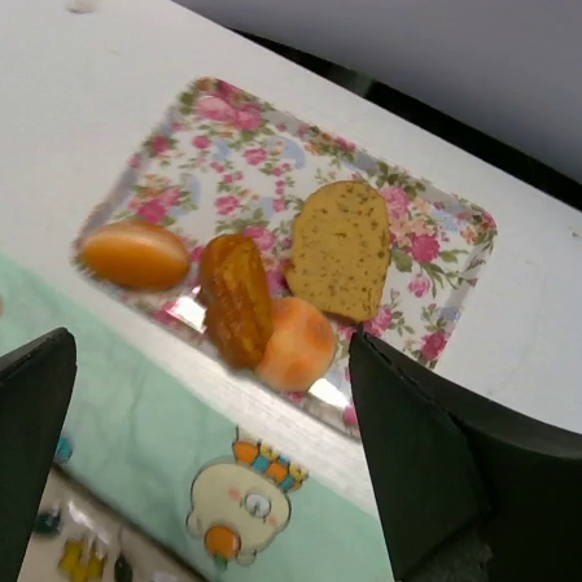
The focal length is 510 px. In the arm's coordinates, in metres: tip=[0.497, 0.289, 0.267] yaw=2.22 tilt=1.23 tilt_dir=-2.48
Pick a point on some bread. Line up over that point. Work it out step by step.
Bread: pixel (341, 250)
Where the gripper would land: (236, 416)
Offset right in the picture: about 0.080 m
Offset up in the picture: about 0.120 m
Picture right, in the arm's axes = (cos(yaw), sin(yaw)) = (cos(2.22), sin(2.22)) = (-0.605, 0.797)
Picture up, in the arm's axes = (-sin(yaw), cos(yaw)) = (-0.797, -0.605)
Move = offset right * picture right + offset up * picture up = 0.080 * (-0.605, 0.797) + 0.120 * (-0.797, -0.605) = (-0.144, -0.009) m
Goal = tip + move = (0.497, 0.289) + (-0.144, -0.009) = (0.353, 0.280) m
Length of the move = sqrt((-0.144)^2 + (-0.009)^2) = 0.144 m
Lined up before the move (within 0.02 m)? 0.144 >= 0.02, so no
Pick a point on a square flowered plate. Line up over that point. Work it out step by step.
Square flowered plate: pixel (228, 163)
Where the gripper would land: (236, 416)
Offset right in the picture: about -0.007 m
Offset up in the picture: about 0.209 m
Picture right, in the arm's axes = (cos(yaw), sin(yaw)) = (cos(2.22), sin(2.22)) = (-0.605, 0.797)
Picture up, in the arm's axes = (-sin(yaw), cos(yaw)) = (-0.797, -0.605)
Move = offset right * picture right + offset up * picture up = -0.007 * (-0.605, 0.797) + 0.209 * (-0.797, -0.605) = (-0.162, -0.132) m
Goal = tip + move = (0.497, 0.289) + (-0.162, -0.132) = (0.335, 0.157) m
Length of the move = sqrt((-0.162)^2 + (-0.132)^2) = 0.209 m
Lined up before the move (within 0.02 m)? 0.209 >= 0.02, so no
